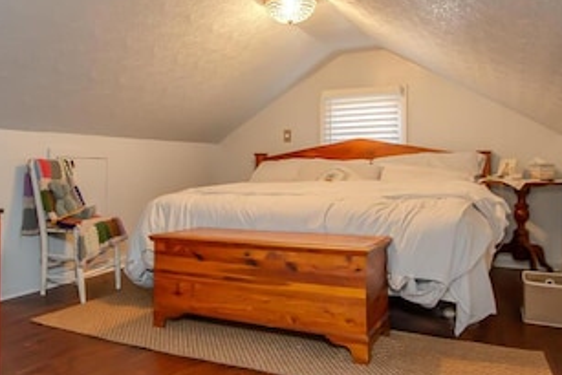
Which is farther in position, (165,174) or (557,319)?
(165,174)

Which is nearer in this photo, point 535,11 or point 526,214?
point 535,11

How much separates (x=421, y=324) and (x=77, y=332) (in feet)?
6.51

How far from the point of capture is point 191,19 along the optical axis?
3.53 meters

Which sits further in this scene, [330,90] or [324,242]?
[330,90]

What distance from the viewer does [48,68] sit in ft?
10.2

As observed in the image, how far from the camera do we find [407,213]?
3.05m

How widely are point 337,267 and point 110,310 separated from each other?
159 cm

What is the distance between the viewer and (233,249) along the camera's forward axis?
278cm

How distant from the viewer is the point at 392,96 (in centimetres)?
552

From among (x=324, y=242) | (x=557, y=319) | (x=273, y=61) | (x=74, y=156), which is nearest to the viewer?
(x=324, y=242)

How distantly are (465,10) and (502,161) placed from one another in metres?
3.29

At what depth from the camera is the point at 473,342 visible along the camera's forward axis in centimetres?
296

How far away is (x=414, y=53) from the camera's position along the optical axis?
4221 millimetres

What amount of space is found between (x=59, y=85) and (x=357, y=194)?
2.08 meters

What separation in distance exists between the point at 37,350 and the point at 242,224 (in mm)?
1379

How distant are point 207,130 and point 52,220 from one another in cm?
247

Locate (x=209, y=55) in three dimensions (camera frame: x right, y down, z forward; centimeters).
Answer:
(-58, -106, 415)

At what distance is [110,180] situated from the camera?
4.49 m

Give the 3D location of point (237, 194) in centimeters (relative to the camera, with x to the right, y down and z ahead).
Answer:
(-31, 5, 357)

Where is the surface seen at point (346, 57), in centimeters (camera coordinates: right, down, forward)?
(66, -138, 566)

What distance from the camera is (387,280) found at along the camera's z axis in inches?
117

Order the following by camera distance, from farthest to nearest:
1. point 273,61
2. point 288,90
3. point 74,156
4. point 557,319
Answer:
1. point 288,90
2. point 273,61
3. point 74,156
4. point 557,319
